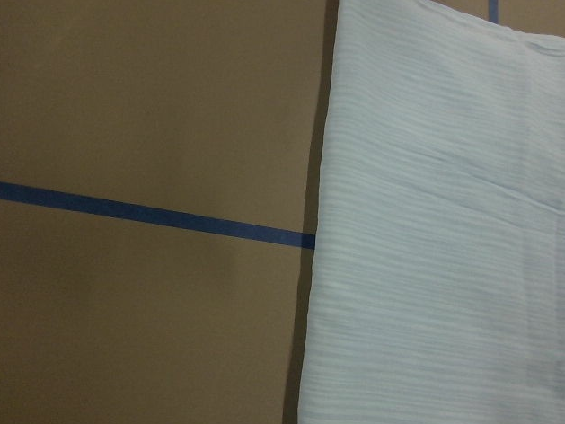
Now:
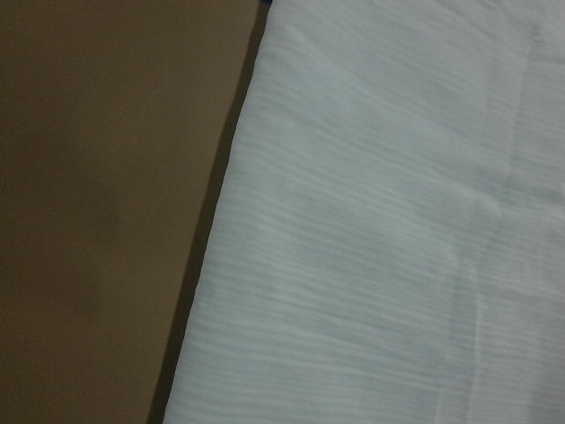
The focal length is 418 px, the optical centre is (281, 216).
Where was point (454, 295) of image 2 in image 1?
out of view
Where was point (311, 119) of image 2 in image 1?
[364, 362]
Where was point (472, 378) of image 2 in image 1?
out of view
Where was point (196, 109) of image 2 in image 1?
[259, 384]
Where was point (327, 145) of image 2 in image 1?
[383, 383]
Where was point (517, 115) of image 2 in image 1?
[555, 298]
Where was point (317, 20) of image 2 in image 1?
[354, 264]
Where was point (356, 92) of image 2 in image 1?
[401, 323]
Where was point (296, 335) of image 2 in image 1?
out of view
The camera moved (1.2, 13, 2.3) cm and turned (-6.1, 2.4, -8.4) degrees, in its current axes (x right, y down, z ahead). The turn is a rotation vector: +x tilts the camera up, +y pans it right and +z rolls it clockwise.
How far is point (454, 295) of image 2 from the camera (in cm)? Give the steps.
Match in image 1: out of view, so can't triangulate
Depth ≈ 27.7 cm
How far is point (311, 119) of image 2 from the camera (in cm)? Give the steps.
Match in image 1: (364, 362)
Lens distortion: small
Corrected for the turn = (364, 362) rotated by (6.1, -2.4, 8.4) degrees = (326, 322)
Shift in y = 322 − 119 = 203 px
Pixels from centre = 322 − 216 = 106 px
Depth = (focal length × move down − pixels from centre × move ahead) / shift = (418 × 13 − 106 × 2.3) / 203 = (5434 − 243.8) / 203 = 5190.2 / 203 = 25.6 cm
